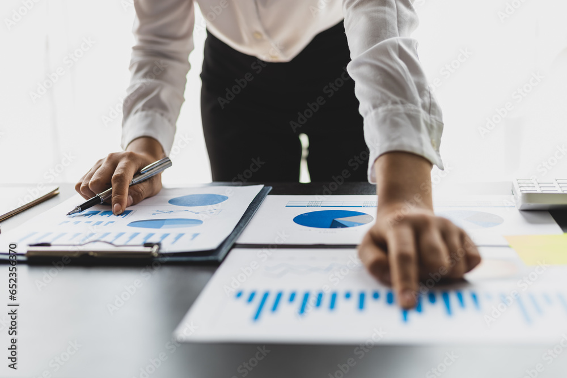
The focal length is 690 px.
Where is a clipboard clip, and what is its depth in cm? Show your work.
Pixel: (93, 250)
Endpoints: (28, 250), (158, 250)
Apparent span = 158 − 28 = 130 px
Real span ≈ 10.9 cm
Distance = focal length × real span ÷ apparent span = 690 × 10.9 ÷ 130 = 57.9 cm
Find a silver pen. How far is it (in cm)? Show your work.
Pixel: (135, 180)
Endpoints: (67, 214), (170, 160)
Apparent span = √((170 − 67)² + (214 − 160)²) = 116 px
Real span ≈ 12.4 cm
Distance = focal length × real span ÷ apparent span = 690 × 12.4 ÷ 116 = 73.8 cm
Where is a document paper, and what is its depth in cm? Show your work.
Pixel: (363, 213)
Endpoints: (248, 225), (554, 220)
Apparent span = √((554 − 248)² + (225 − 220)²) = 306 px
Real span ≈ 28.6 cm
Distance = focal length × real span ÷ apparent span = 690 × 28.6 ÷ 306 = 64.5 cm
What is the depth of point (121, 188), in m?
0.708
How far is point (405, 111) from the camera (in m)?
0.633
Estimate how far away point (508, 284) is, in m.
0.510
